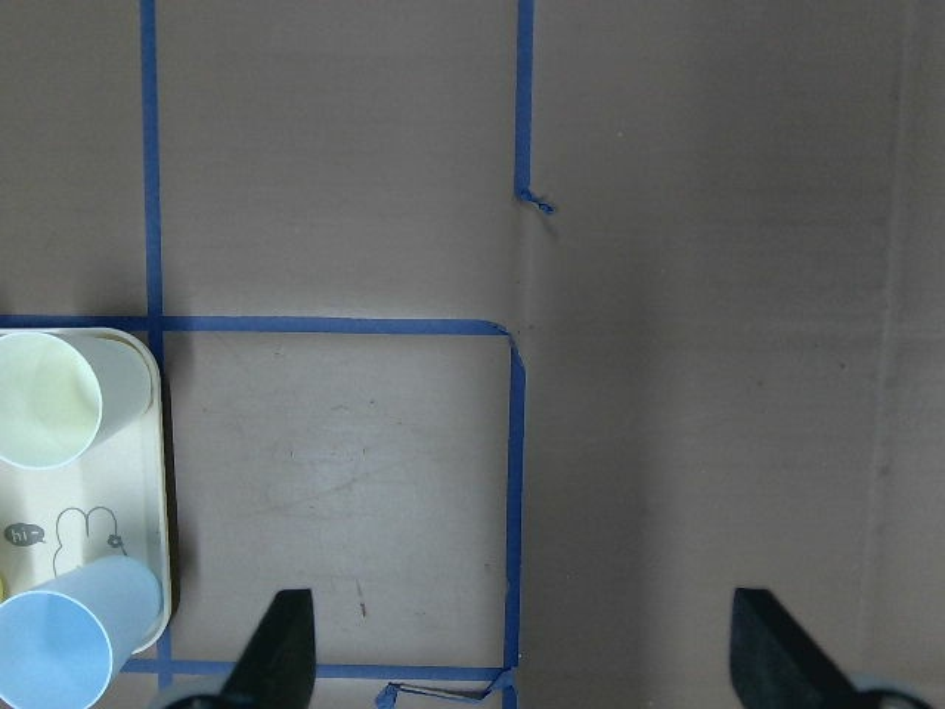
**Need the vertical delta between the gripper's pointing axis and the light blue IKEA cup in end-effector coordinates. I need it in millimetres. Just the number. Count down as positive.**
151

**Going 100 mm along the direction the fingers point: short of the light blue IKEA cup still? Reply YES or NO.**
YES

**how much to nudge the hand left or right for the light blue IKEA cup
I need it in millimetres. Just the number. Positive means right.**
-278

